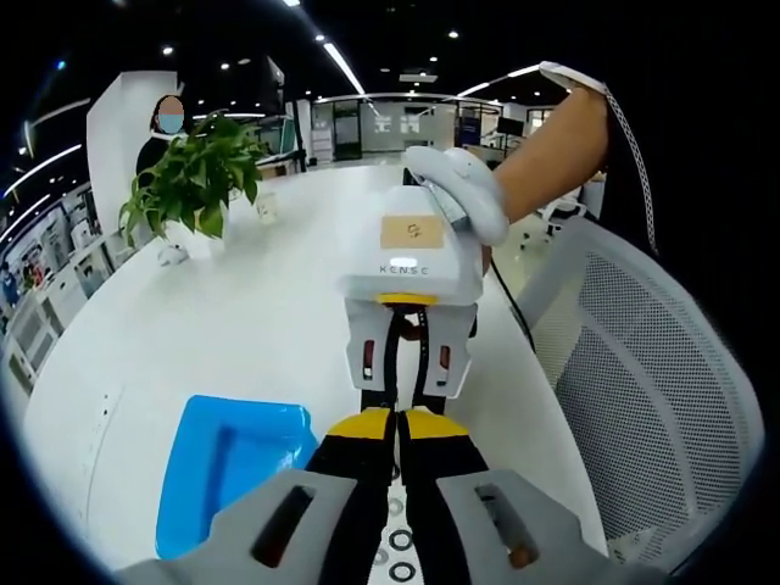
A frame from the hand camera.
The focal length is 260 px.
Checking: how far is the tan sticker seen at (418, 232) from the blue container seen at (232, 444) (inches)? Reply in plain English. About 9.7 inches, straight-line.
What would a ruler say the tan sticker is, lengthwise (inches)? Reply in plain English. About 1.0 inches.
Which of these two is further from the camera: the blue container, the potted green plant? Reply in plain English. The potted green plant lies farther out.
